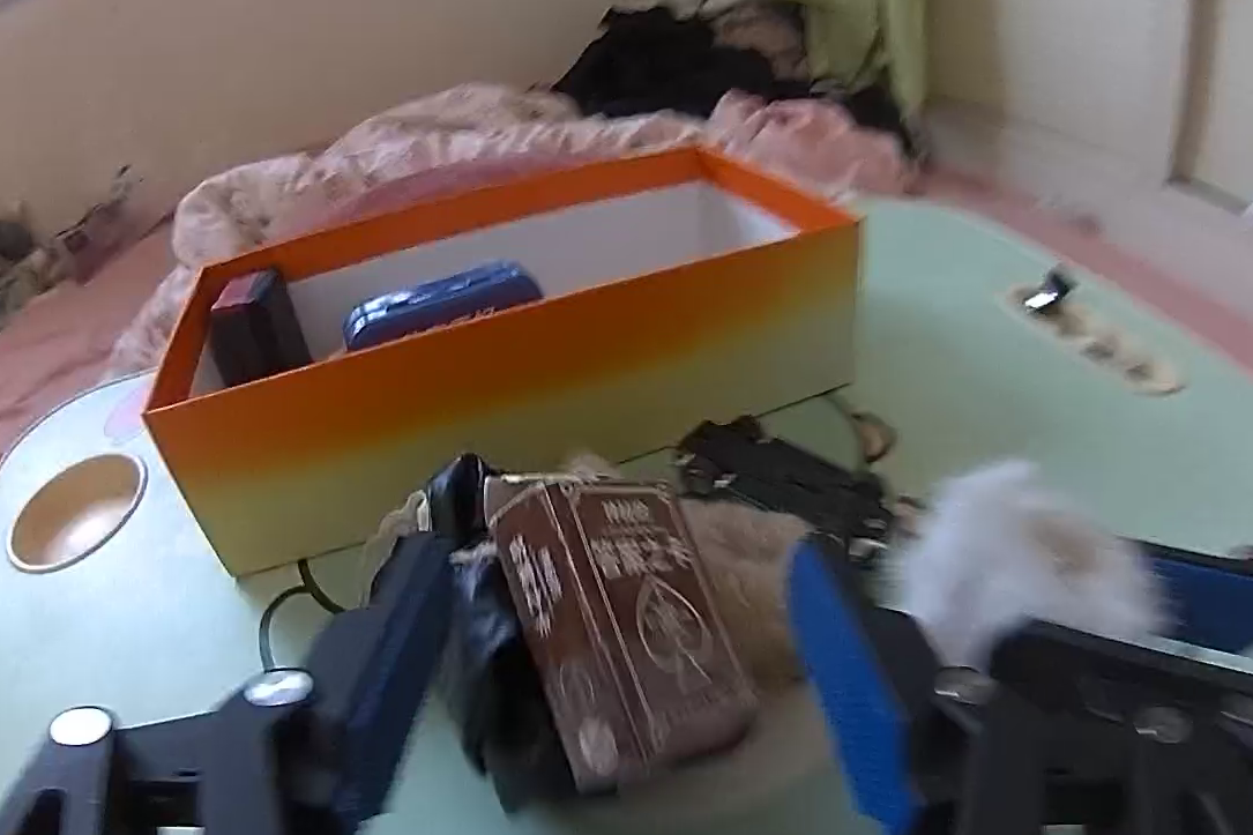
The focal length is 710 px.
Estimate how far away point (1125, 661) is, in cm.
7.9
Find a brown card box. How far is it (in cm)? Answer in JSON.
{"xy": [629, 643], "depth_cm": 12.3}
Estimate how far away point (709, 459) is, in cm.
20.0
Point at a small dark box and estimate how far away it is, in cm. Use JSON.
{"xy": [258, 336], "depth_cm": 24.9}
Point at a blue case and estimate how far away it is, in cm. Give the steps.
Location: (501, 284)
Endpoints: (344, 328), (530, 277)
Apparent size = √((530 - 344)² + (328 - 277)²) = 193 px
Actual size ≈ 6.0 cm
Distance = focal length × actual size / apparent size = 710 × 6.0 / 193 = 22.1 cm
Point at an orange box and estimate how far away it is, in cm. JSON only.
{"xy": [700, 284], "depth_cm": 21.7}
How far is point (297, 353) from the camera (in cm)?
27.7
